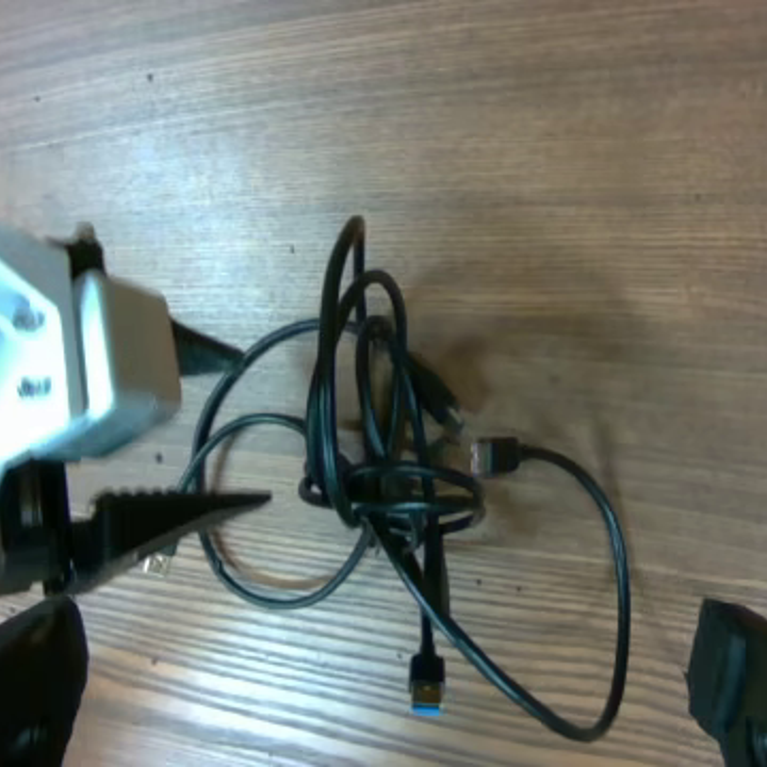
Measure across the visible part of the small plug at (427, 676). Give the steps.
Physical size ≈ 2.3 cm
Endpoints: (427, 655), (427, 714)
Size in the image = 714 - 655 = 59 px
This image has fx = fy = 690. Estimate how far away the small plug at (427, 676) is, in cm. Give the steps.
Distance from the camera = focal length · physical size / size in the image = 690 · 2.3 / 59 = 26.9 cm
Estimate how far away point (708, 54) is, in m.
0.299
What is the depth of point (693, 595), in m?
0.322
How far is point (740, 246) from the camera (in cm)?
30.2
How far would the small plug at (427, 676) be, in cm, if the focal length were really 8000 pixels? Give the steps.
Distance from the camera = focal length · physical size / size in the image = 8000 · 2.3 / 59 = 311.9 cm
